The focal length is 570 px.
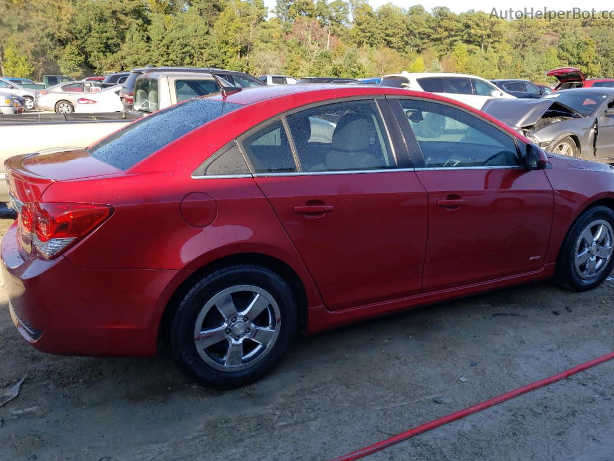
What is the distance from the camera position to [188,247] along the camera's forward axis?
2.88 m

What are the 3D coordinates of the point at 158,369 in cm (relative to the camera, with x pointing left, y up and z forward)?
(90, -84, 346)

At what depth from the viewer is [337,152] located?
3467mm

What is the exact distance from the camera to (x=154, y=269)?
2.84 metres

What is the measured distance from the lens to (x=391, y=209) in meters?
3.48

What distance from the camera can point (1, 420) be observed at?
2938 millimetres

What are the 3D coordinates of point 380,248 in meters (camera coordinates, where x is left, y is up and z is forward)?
(-0.45, -0.11, 3.49)

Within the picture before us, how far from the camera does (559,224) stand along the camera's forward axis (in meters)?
4.24

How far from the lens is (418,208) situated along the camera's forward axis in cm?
357

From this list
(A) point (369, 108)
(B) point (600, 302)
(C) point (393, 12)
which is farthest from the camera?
(C) point (393, 12)

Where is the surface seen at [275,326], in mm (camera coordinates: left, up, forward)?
(177, -545, 3238)

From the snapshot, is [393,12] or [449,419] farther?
[393,12]

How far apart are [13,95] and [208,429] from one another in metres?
19.5

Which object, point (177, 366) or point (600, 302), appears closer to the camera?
point (177, 366)

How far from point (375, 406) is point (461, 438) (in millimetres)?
479

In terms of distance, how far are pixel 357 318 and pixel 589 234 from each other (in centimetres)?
218

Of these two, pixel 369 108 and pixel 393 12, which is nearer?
pixel 369 108

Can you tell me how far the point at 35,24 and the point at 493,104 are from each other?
53597 mm

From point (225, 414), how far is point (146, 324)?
634 mm

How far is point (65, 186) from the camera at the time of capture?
2.83 m

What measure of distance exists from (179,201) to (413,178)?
1494mm

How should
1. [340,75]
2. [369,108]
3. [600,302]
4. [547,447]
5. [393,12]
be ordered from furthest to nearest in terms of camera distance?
1. [393,12]
2. [340,75]
3. [600,302]
4. [369,108]
5. [547,447]

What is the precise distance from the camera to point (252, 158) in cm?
318
